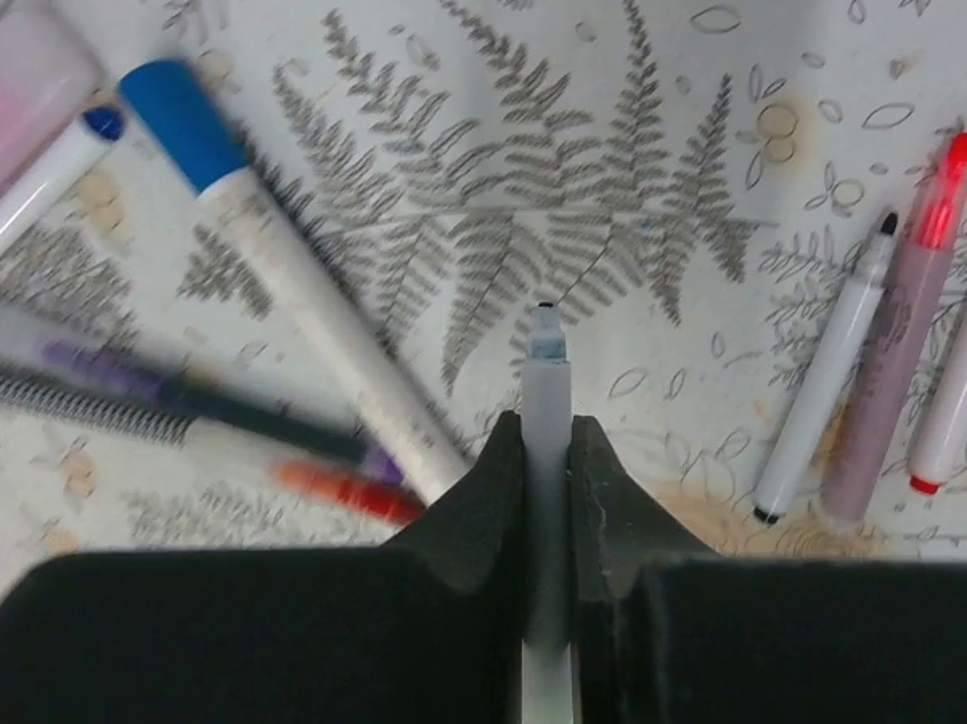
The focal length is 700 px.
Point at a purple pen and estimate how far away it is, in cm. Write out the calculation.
Position in the image: (916, 281)
Opposite edges: (840, 520), (963, 133)
Size in pixels = sqrt((963 - 840)**2 + (520 - 133)**2) = 406 px
True size ~ 10.2 cm
Depth = focal length * true size / size in pixels = 700 * 10.2 / 406 = 17.6 cm
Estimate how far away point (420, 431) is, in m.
0.192
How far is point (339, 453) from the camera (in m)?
0.204
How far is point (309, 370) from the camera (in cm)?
20.2
